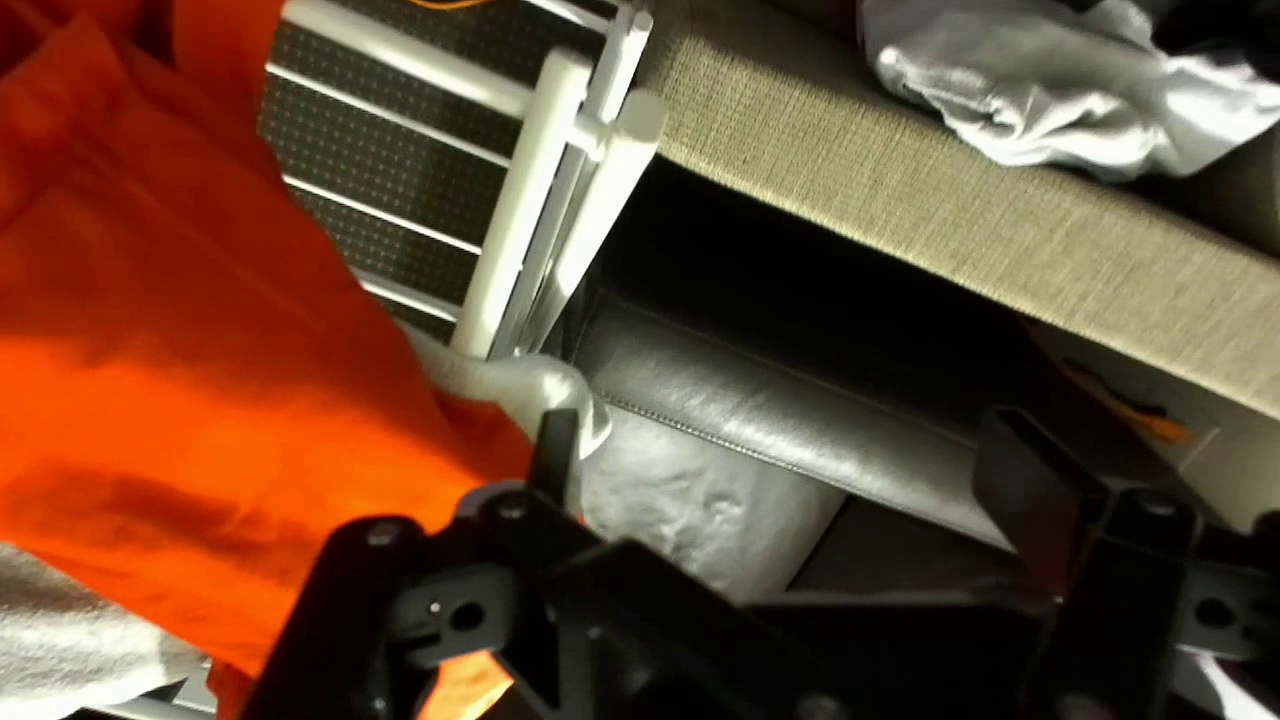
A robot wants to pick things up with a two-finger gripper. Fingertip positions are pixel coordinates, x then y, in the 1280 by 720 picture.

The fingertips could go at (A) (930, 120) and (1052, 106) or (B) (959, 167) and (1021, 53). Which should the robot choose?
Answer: B

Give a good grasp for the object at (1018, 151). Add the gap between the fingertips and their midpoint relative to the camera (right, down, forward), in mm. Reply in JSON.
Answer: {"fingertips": [[963, 160], [1025, 61]], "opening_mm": 76, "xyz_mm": [259, -185, 545]}

